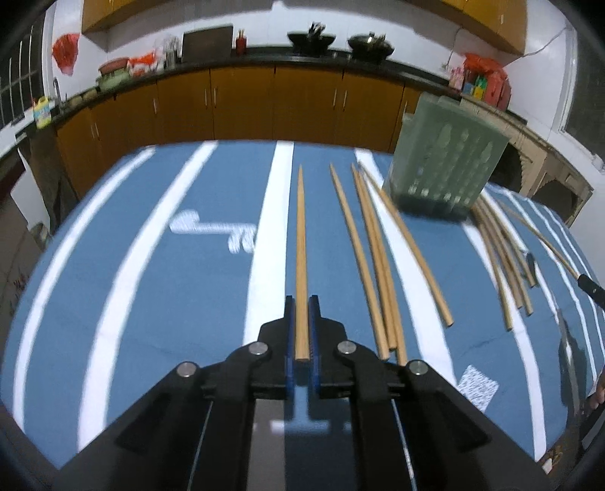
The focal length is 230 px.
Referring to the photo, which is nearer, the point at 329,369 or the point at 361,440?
the point at 361,440

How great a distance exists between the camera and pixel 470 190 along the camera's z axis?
0.774ft

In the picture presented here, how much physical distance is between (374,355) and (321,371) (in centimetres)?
2.0

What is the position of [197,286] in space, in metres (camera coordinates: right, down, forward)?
(-0.085, 0.032, 0.173)

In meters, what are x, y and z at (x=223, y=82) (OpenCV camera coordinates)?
(-0.450, -0.939, 1.030)

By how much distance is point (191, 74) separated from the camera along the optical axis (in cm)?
96.2

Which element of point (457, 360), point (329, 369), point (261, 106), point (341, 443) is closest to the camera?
point (329, 369)

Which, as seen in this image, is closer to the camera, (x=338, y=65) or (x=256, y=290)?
(x=256, y=290)

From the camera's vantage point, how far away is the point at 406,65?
1294mm

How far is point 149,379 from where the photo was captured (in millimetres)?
116

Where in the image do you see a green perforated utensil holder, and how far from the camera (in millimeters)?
(444, 166), 215 millimeters

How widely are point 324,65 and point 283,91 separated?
0.286m

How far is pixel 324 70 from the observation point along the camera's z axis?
3.291 feet

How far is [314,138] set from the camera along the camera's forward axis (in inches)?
52.34

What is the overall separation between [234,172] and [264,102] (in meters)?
1.131

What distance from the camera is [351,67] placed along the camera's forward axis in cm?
98.4

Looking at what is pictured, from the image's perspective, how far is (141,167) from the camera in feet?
0.986

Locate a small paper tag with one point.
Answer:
(478, 387)

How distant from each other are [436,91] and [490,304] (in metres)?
1.455
